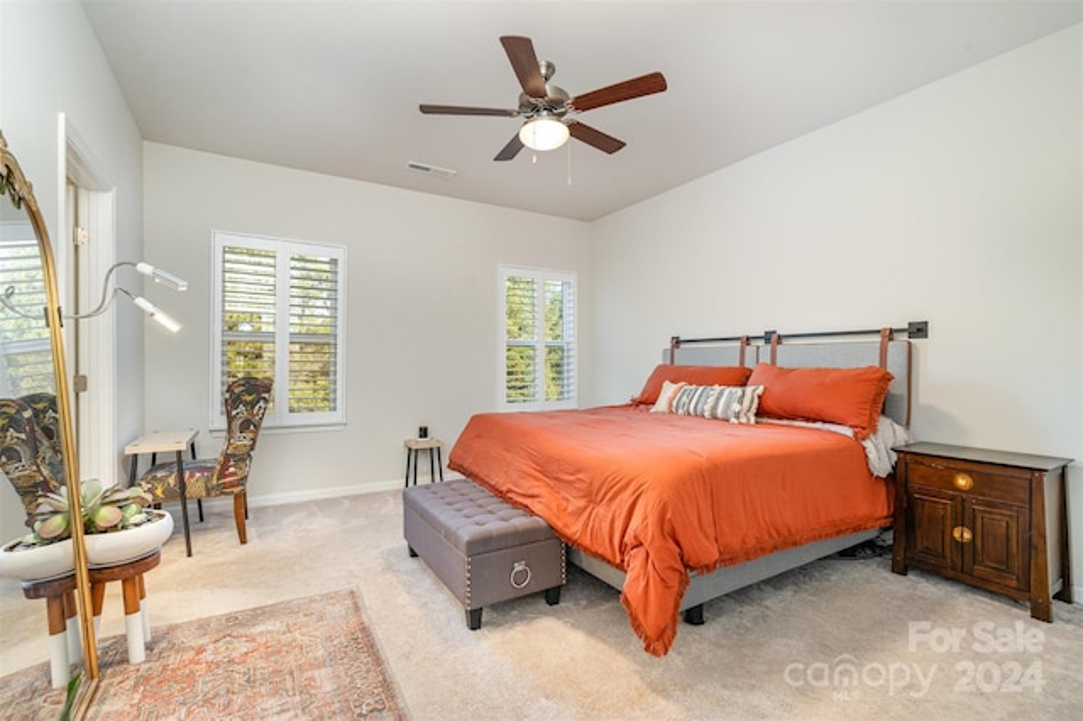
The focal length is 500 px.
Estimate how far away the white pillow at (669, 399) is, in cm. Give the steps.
Endpoints: (650, 410), (687, 384)
Physical span ≈ 35.9 cm
Apparent span = √((687 - 650)² + (410 - 384)²) = 45 px
Distance = focal length × physical span / apparent span = 500 × 35.9 / 45 = 398.9 cm
